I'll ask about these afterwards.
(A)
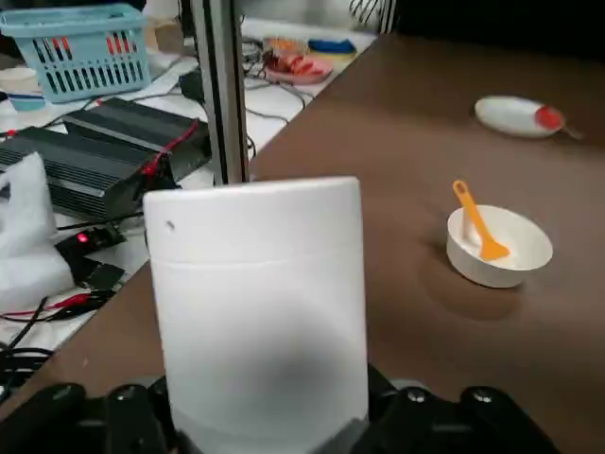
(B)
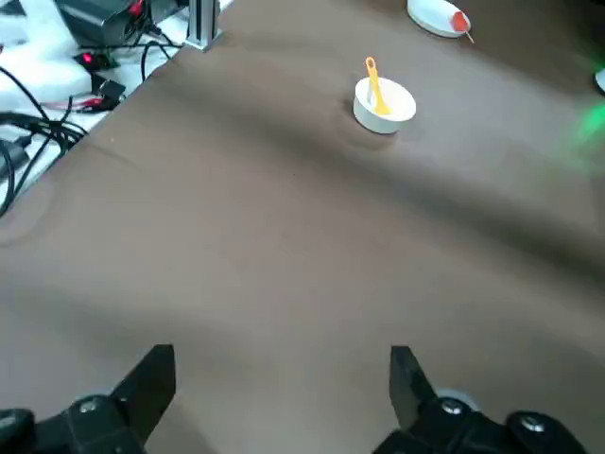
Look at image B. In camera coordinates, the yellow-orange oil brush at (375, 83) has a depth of 0.690 metres.
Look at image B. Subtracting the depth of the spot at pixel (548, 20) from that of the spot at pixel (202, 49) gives -0.503 metres.
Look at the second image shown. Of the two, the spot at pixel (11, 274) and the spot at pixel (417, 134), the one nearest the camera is the spot at pixel (11, 274).
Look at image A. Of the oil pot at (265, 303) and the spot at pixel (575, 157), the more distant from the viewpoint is the spot at pixel (575, 157).
